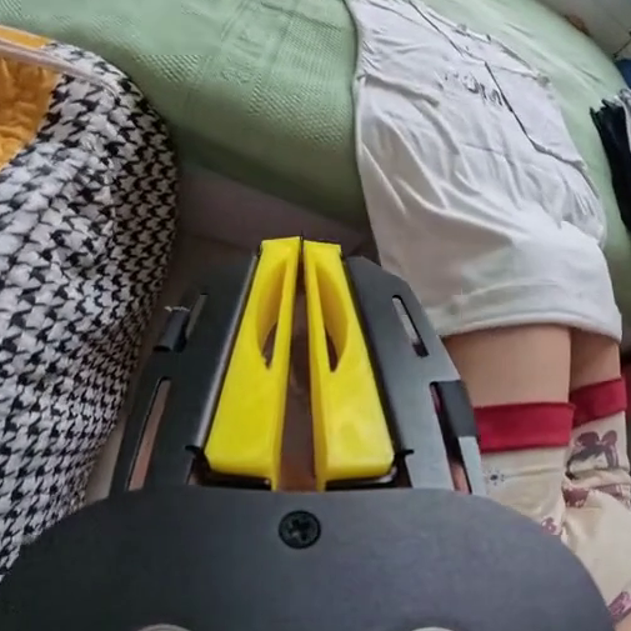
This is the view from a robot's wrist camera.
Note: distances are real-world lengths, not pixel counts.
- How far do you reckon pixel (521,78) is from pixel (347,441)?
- Roughly 35 inches in a straight line.
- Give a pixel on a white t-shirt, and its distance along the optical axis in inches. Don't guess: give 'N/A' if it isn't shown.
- (461,179), 18 inches
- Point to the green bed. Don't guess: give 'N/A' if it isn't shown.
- (200,40)
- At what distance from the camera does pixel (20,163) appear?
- 10 inches.
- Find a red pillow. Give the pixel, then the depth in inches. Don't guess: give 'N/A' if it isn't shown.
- N/A
